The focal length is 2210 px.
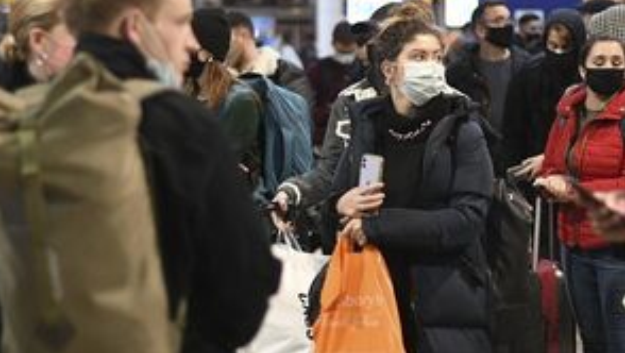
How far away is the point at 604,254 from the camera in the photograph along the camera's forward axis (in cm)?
815

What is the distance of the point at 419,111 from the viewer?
21.1 feet

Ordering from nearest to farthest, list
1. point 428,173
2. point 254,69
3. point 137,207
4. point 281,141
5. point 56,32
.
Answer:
point 137,207 → point 56,32 → point 428,173 → point 281,141 → point 254,69

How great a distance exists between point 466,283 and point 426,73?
0.62 m

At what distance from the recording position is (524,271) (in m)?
8.45

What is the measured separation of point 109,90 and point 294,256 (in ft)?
10.9

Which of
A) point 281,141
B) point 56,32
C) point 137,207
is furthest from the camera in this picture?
point 281,141

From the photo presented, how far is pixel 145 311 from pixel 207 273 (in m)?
0.17

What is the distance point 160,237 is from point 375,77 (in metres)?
4.28

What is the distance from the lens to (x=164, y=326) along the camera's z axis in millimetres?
3550

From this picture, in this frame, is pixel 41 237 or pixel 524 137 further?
pixel 524 137

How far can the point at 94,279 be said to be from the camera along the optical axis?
351 centimetres

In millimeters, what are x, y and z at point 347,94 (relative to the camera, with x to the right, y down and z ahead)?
(134, -313, 8458)

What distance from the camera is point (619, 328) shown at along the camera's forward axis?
8056 millimetres

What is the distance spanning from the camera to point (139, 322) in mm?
3515

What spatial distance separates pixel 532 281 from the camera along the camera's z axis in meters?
8.78

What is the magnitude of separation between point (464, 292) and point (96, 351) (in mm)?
2924

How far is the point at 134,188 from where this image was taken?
3512mm

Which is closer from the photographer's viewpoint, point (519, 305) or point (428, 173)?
point (428, 173)

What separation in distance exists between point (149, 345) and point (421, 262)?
2846 mm

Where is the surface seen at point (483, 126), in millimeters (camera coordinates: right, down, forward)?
(514, -150, 6643)

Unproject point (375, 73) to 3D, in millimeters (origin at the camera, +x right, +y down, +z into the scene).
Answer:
(221, -363, 7787)
